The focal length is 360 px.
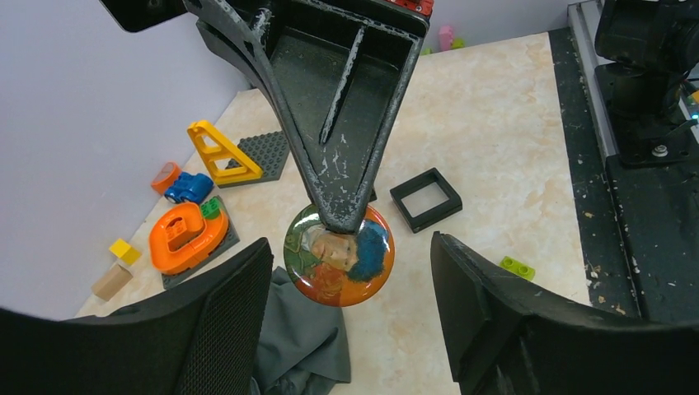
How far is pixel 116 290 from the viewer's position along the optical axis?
56.2cm

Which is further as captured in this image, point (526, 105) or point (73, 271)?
point (73, 271)

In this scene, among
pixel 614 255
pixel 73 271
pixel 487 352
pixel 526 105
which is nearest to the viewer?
pixel 487 352

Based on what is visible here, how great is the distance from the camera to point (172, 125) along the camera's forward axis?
742mm

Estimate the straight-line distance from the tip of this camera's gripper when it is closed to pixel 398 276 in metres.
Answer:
0.28

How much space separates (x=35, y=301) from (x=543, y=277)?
685 mm

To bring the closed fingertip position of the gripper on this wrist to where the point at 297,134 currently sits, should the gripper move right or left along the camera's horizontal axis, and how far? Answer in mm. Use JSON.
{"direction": "left", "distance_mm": 22}

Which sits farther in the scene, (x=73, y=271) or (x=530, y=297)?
(x=73, y=271)

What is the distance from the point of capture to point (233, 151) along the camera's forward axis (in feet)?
1.90

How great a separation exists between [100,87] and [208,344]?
709 mm

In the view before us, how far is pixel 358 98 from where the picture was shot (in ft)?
0.47

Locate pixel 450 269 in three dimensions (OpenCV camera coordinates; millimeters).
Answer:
(32, 24, 118)

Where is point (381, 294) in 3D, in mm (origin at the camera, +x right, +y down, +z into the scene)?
(29, 109, 403)

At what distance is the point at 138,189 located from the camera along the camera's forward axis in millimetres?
671

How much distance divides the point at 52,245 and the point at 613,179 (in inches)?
30.47

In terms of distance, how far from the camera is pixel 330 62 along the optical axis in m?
0.15

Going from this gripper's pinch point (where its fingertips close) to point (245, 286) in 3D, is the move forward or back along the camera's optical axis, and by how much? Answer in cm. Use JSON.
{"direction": "back", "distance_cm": 4.7}

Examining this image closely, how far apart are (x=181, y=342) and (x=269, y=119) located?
28.96 inches

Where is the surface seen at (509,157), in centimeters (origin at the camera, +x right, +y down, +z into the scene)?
(20.3, -5.3, 46.8)

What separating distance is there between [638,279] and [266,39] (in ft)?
1.22

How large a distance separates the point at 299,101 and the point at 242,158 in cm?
47.8

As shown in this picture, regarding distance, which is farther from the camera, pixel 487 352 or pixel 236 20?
pixel 236 20

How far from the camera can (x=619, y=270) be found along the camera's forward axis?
0.35 metres

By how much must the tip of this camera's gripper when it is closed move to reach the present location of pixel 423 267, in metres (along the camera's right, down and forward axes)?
(0.078, 0.061, 0.257)

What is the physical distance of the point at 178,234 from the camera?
559 millimetres

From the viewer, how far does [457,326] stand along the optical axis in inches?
4.31

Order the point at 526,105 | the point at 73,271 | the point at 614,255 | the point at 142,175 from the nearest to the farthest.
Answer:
1. the point at 614,255
2. the point at 526,105
3. the point at 73,271
4. the point at 142,175
